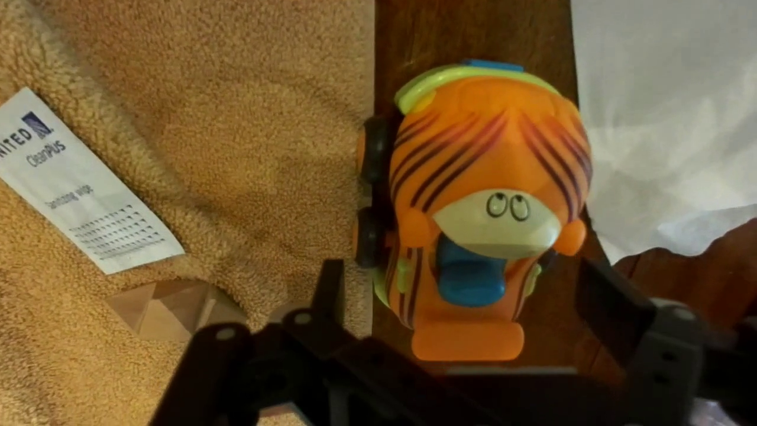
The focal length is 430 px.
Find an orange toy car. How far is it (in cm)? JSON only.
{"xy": [479, 173], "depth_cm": 14.4}
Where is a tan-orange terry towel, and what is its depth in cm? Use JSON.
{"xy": [211, 90], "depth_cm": 18.1}
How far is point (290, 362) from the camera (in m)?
0.113
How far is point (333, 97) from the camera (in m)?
0.186
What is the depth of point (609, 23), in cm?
18.0
